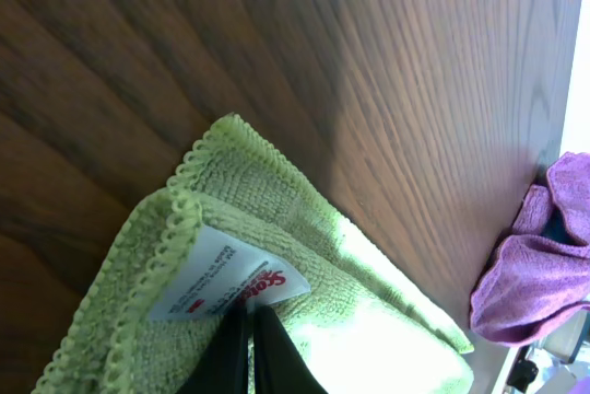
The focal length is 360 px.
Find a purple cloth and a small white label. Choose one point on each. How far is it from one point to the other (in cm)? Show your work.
Purple cloth: at (533, 288), depth ≈ 36.1 cm
Small white label: at (233, 273), depth ≈ 7.4 cm
Gap in the image plane ≈ 30.9 cm
Depth gap = 36.1 - 7.4 = 28.7 cm
Straight-line distance = √(gap in the image plane² + depth gap²) = √(30.9² + 28.7²) = 42.2 cm
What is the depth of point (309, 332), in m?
0.109
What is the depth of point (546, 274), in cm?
34.5
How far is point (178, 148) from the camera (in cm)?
7.2
